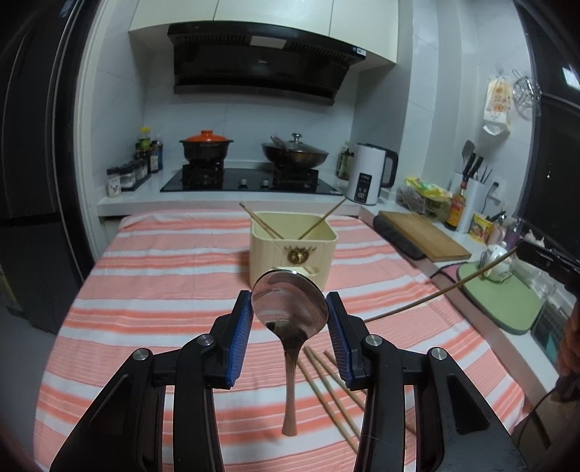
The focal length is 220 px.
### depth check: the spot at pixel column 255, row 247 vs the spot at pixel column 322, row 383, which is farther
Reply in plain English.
Farther: the spot at pixel column 255, row 247

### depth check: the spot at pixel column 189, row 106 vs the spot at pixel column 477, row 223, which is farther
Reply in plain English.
Farther: the spot at pixel column 189, row 106

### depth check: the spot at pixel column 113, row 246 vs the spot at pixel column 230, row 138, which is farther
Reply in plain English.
Farther: the spot at pixel column 230, row 138

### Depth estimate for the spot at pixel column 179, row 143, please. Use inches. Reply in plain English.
42.4 inches, roughly.

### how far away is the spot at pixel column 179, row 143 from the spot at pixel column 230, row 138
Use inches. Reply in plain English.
It comes to 11.6 inches.

